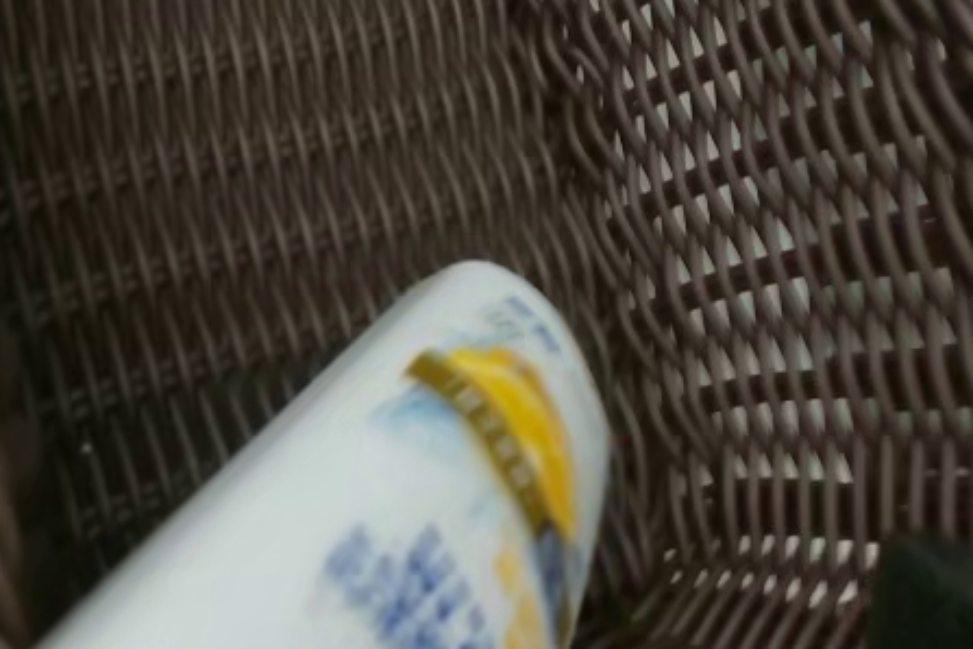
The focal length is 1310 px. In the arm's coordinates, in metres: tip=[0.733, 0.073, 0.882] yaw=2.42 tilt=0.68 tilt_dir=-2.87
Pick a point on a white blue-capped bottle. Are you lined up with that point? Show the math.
White blue-capped bottle: pixel (384, 525)
Spot straight below the gripper: (251, 580)
Error right in the picture ~ 0.022 m
Error up in the picture ~ 0.005 m
Picture right, in the arm's axes = (cos(yaw), sin(yaw)) = (cos(2.42), sin(2.42)) = (-0.751, 0.661)
Picture up, in the arm's axes = (-sin(yaw), cos(yaw)) = (-0.661, -0.751)
Move = error right * picture right + error up * picture up = 0.022 * (-0.751, 0.661) + 0.005 * (-0.661, -0.751) = (-0.020, 0.011) m
New position = tip + move = (0.733, 0.073) + (-0.020, 0.011) = (0.713, 0.084) m
Length of the move = sqrt((-0.020)**2 + 0.011**2) = 0.023 m
Lined up (within 0.02 m)? 0.023 >= 0.02, so no
